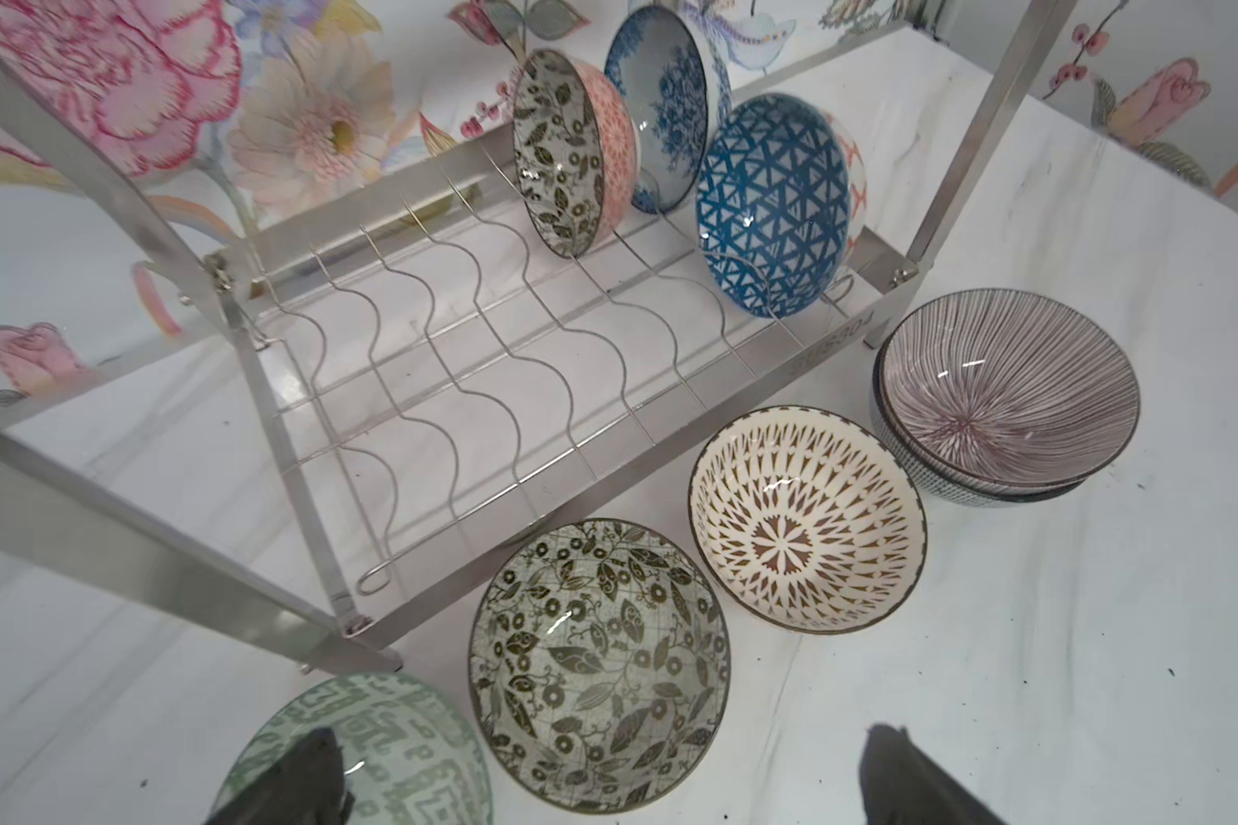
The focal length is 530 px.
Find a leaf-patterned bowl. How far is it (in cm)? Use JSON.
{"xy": [600, 664], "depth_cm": 28.0}
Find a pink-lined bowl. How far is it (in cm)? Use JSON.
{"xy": [1008, 391], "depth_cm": 30.9}
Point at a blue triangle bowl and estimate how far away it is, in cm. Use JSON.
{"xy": [774, 205], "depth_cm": 31.3}
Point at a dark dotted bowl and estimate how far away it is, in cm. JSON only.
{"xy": [918, 469], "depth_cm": 27.4}
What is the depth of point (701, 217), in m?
0.363
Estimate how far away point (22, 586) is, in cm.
32.7
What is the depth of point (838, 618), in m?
0.247
